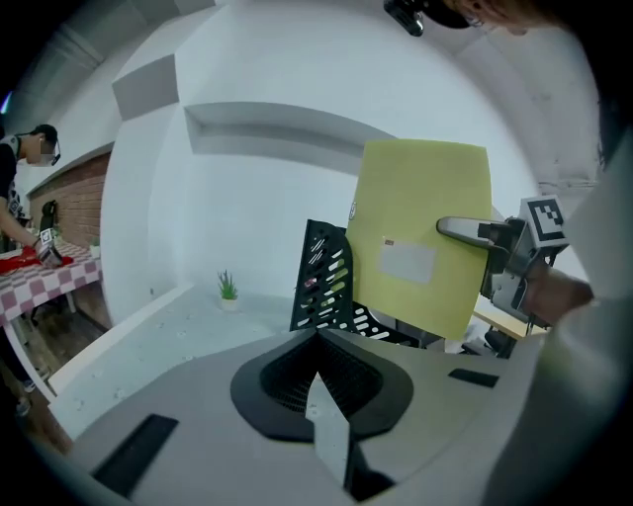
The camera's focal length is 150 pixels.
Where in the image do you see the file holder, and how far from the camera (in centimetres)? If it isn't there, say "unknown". (331, 288), 26.6 centimetres
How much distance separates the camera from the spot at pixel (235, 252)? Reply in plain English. Maybe 58.4 centimetres.
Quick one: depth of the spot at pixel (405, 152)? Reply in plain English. 21.8 centimetres or so.
